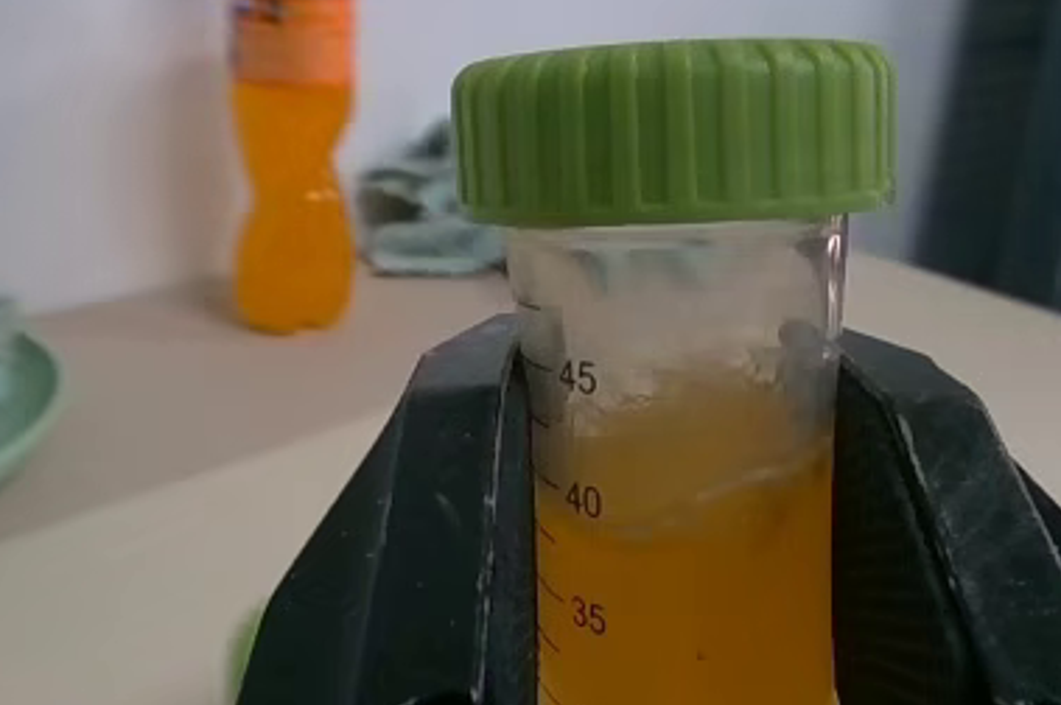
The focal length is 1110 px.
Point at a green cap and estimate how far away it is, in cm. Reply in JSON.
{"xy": [751, 130], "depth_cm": 7.4}
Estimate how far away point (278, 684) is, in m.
0.06
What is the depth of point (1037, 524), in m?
0.07
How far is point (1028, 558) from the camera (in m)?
0.07
